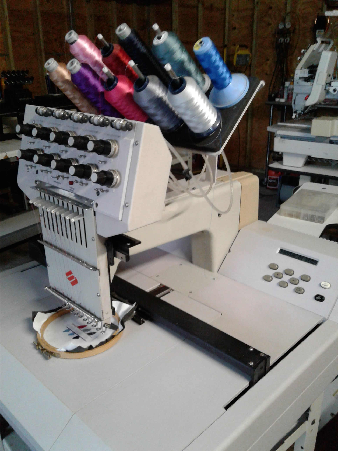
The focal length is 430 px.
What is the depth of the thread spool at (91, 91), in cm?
94.9
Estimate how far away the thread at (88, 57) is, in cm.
102.8
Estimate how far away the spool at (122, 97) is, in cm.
89.7
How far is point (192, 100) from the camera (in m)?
0.744
